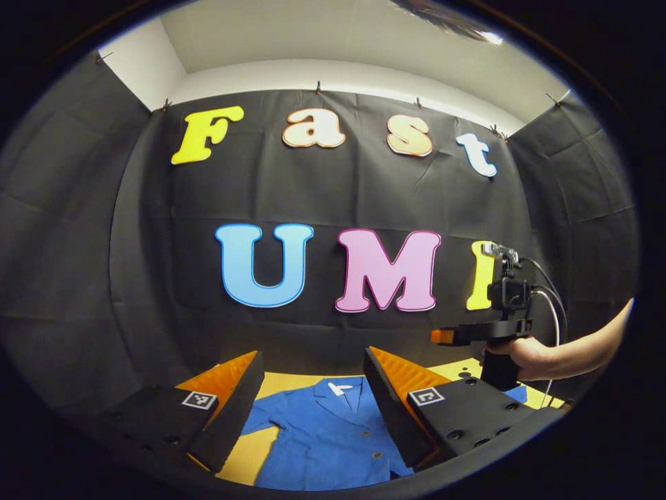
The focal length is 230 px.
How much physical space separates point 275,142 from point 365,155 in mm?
326

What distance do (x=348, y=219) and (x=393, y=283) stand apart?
0.908 ft

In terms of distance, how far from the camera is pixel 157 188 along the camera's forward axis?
65.3cm

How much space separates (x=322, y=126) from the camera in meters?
0.691

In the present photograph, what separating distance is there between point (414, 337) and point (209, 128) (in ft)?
4.046

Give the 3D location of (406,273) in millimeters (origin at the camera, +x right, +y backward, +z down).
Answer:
(243, -701, 85)

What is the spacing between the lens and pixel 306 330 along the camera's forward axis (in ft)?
2.259

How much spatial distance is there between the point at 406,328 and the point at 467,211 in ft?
1.773

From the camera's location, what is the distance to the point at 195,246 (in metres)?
0.695

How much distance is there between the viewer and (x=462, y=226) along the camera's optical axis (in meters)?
0.721

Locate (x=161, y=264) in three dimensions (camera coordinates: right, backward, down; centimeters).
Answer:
(-65.8, -67.1, 6.1)

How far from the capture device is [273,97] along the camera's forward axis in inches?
27.54

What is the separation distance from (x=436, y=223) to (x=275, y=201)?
0.556 meters

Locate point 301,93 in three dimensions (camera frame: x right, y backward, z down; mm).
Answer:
(-106, -697, -741)

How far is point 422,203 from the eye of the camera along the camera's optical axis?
2.384ft

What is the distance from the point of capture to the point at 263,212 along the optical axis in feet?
2.248

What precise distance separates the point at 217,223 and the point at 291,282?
352 mm

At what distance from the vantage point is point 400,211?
707mm
